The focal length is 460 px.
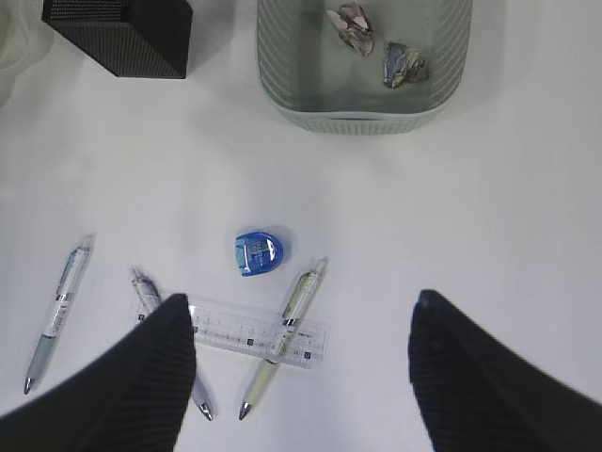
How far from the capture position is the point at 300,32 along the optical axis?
43.4 centimetres

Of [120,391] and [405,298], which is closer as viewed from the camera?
[120,391]

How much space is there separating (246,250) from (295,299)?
0.196 feet

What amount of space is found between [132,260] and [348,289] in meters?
0.202

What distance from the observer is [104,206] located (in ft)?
1.446

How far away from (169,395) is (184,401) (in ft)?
0.040

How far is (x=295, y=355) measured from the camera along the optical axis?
0.392 meters

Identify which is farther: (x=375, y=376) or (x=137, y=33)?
(x=375, y=376)

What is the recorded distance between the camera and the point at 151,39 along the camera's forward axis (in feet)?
1.238

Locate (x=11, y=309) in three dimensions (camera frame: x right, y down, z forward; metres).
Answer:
(-0.275, 0.096, 0.441)

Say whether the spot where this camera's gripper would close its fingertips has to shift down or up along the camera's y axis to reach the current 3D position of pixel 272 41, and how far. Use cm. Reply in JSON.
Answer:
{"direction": "up", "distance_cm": 16.4}

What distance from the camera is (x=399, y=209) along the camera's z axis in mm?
402

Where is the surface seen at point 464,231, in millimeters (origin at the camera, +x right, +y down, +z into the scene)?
(137, 20, 393)

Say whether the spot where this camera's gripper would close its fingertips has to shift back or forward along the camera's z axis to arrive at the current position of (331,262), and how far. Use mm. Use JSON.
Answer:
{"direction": "forward", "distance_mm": 284}

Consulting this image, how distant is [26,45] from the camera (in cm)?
46.8

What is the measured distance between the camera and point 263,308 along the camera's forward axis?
0.408 m

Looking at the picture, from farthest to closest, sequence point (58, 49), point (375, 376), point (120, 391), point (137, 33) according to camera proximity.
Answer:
point (58, 49) → point (375, 376) → point (137, 33) → point (120, 391)

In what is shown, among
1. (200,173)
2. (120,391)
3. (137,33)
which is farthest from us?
(200,173)

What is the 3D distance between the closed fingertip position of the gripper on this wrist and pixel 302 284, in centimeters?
28.1

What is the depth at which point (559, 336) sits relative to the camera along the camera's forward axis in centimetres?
37.3

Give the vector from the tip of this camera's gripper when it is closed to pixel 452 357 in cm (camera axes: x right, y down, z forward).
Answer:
(3.1, 0.4, -3.0)

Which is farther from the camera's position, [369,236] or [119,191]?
[119,191]

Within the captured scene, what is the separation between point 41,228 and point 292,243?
0.244 m

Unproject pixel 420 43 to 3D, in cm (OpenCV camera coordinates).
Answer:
(10.6, -14.7, 41.5)

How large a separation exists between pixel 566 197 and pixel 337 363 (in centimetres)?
23.6

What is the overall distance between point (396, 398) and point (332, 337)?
7.1cm

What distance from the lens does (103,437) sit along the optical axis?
7.0cm
